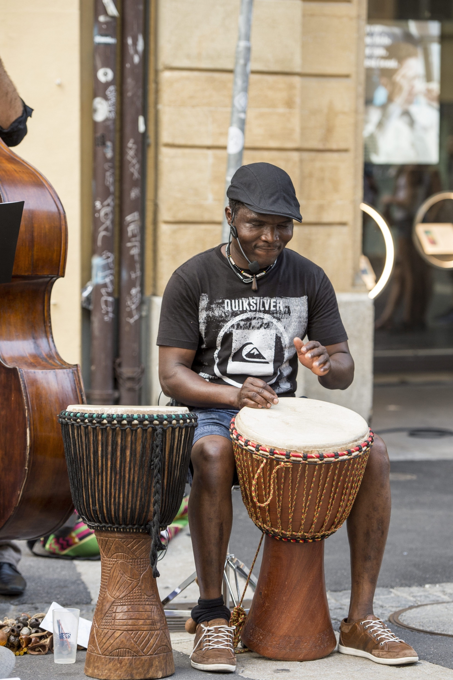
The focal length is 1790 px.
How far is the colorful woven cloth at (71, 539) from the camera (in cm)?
722.7
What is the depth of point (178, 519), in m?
8.016
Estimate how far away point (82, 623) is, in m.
5.309
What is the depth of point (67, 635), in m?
5.117
